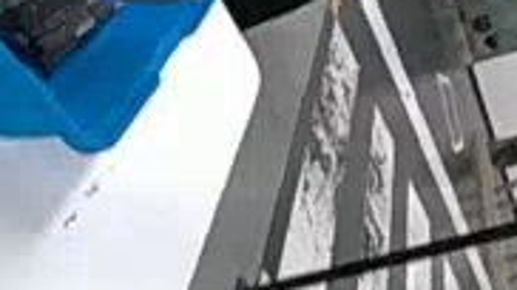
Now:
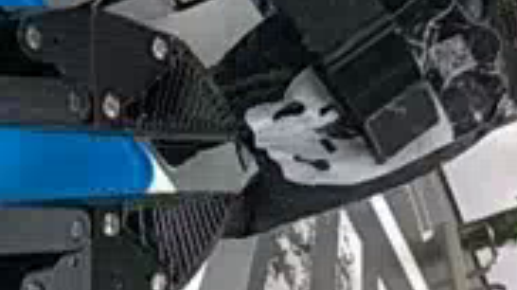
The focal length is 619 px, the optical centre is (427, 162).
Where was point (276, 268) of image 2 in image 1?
[313, 155]
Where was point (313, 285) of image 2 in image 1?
[346, 176]
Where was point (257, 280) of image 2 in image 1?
[294, 164]
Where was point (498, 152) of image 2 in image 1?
out of view
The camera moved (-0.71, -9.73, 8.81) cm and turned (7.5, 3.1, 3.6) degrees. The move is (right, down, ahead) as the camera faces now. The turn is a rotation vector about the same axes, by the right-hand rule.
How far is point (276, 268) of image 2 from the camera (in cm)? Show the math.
Same point in image 1: (313, 155)
Lens distortion: small
With the camera's turn undone = (313, 155) rotated by (-7.5, -3.1, -3.6) degrees = (279, 245)
Disparity in y = 245 − 268 = -23 px
Pixels from centre = 245 − 162 = 83 px
Depth = (focal length × move down − pixels from centre × move ahead) / disparity = (619 × (-9.73) − 83 × 8.81) / (-23) = (-6022.87 − 731.23) / (-23) = -6754.1 / (-23) = 293.7 cm
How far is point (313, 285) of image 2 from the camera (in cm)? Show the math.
Same point in image 1: (346, 176)
Lens distortion: small
With the camera's turn undone = (346, 176) rotated by (-7.5, -3.1, -3.6) degrees = (314, 264)
Disparity in y = 264 − 285 = -21 px
Pixels from centre = 264 − 162 = 102 px
Depth = (focal length × move down − pixels from centre × move ahead) / disparity = (619 × (-9.73) − 102 × 8.81) / (-21) = (-6022.87 − 898.62) / (-21) = -6921.49 / (-21) = 329.6 cm
